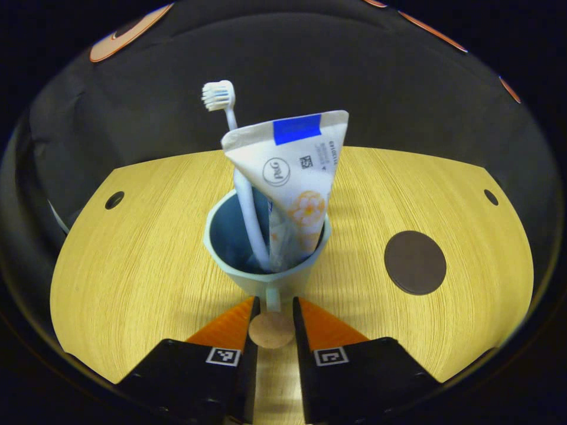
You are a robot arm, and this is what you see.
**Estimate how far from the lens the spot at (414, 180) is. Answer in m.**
0.296 m.

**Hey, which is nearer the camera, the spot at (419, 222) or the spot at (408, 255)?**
The spot at (408, 255).

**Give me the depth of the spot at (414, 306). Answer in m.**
0.152 m.

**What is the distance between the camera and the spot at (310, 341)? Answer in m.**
0.078 m.

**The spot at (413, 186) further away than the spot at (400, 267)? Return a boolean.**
True

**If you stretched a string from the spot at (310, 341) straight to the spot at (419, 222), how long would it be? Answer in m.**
0.252 m.

